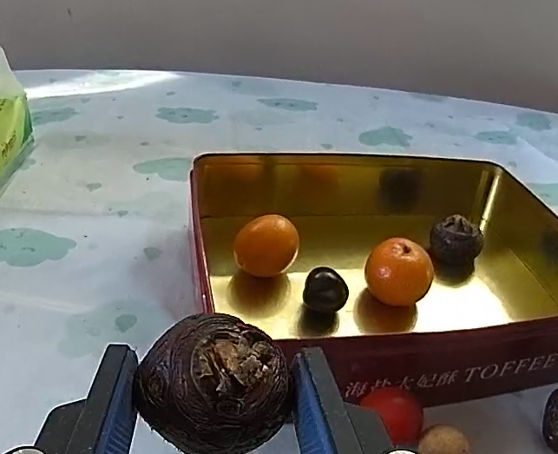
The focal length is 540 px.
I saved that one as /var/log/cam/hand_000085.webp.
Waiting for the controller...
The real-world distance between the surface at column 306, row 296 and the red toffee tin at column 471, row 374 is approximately 98 millimeters.
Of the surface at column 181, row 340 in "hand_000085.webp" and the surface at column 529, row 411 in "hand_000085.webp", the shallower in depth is the surface at column 181, row 340 in "hand_000085.webp".
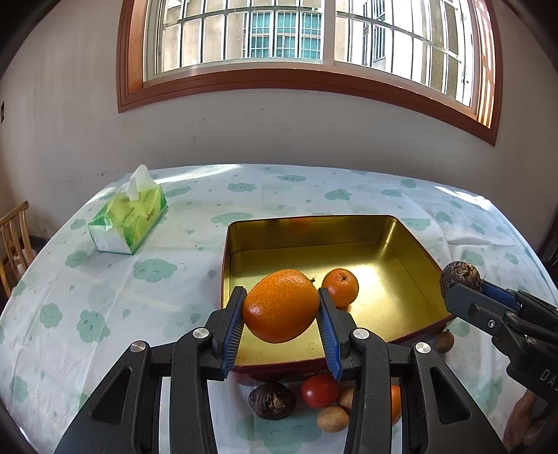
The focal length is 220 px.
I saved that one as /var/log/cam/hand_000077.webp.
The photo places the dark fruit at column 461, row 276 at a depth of 99 millimeters.
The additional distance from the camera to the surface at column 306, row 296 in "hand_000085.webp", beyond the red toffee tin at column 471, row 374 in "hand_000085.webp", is 50 millimeters.
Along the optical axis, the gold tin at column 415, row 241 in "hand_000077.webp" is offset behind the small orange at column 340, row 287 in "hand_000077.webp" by 32 millimeters.
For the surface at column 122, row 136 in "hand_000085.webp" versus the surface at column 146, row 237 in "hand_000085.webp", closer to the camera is the surface at column 146, row 237 in "hand_000085.webp".
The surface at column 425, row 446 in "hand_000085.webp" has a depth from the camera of 204 millimeters.
